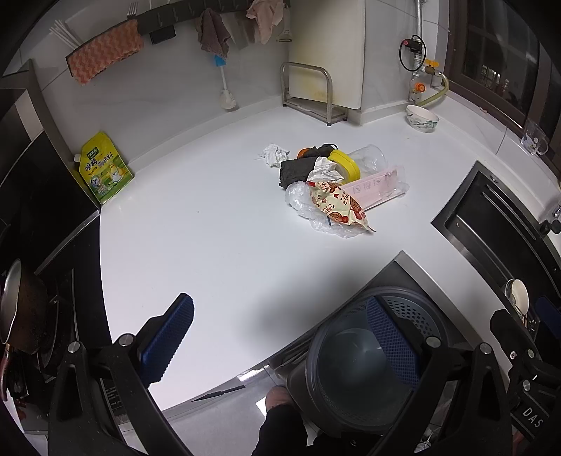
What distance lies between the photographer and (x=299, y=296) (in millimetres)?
280

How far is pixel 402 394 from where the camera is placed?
306 mm

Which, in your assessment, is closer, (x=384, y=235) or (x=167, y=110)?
(x=384, y=235)

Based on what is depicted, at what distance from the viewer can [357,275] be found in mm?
289

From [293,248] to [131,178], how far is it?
50.6 centimetres

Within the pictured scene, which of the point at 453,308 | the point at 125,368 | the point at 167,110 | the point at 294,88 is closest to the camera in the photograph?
the point at 125,368

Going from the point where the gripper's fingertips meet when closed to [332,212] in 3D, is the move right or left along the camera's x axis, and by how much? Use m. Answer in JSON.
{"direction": "right", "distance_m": 0.074}

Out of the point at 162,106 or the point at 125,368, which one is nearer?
the point at 125,368

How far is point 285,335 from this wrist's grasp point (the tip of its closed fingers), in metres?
0.152

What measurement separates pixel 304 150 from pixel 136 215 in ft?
1.286

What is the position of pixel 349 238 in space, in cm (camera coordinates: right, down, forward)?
(10.7, 0.5, 32.5)

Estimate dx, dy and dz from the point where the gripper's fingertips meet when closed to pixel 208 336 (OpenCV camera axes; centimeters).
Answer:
(-9.6, 10.1, 12.4)

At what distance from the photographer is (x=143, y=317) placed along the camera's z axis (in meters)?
0.270

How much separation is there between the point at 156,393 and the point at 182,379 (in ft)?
0.177

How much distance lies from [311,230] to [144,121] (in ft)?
1.711

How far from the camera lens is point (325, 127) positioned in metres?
0.534

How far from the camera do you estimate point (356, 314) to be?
0.416 metres

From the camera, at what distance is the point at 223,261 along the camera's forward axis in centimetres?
32.1

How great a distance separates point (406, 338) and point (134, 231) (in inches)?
18.67

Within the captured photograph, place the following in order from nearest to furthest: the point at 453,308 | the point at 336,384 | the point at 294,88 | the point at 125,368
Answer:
1. the point at 125,368
2. the point at 453,308
3. the point at 336,384
4. the point at 294,88

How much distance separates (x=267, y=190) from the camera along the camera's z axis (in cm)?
40.0

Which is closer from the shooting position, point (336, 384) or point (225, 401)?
point (336, 384)

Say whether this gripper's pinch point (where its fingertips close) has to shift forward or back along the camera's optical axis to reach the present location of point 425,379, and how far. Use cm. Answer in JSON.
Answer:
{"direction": "back", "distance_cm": 8.4}

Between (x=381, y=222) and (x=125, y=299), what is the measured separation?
46.2 centimetres

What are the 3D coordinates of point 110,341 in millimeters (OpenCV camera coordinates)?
(-288, 179, 243)

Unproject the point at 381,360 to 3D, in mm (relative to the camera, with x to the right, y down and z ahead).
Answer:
(264, 327, 449)

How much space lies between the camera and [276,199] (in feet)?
1.267
